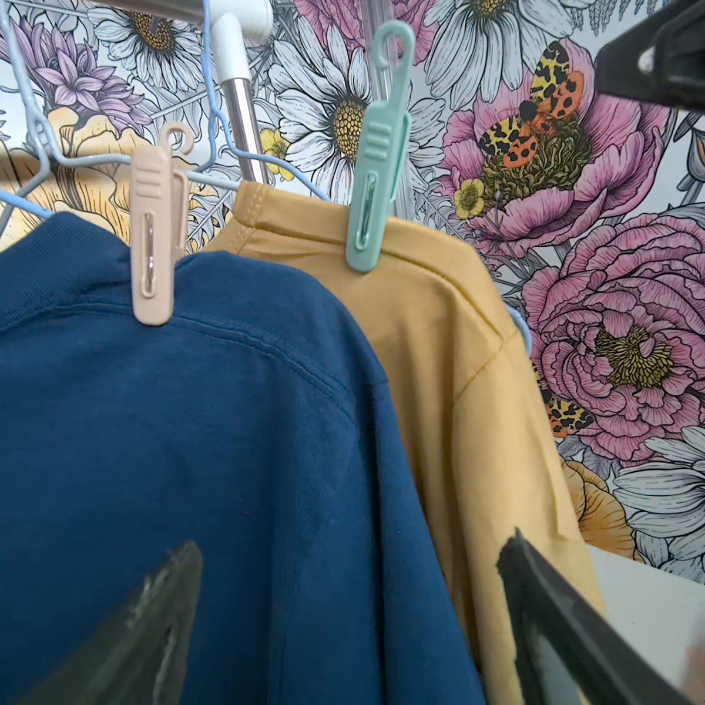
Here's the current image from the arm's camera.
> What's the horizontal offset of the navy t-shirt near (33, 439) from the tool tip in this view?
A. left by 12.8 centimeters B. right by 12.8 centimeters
A. left by 12.8 centimeters
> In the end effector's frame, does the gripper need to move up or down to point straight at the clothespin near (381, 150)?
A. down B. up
B. up
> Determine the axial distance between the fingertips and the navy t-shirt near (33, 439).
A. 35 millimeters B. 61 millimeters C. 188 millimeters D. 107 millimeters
B. 61 millimeters
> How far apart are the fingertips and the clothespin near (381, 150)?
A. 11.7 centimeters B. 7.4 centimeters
A. 11.7 centimeters
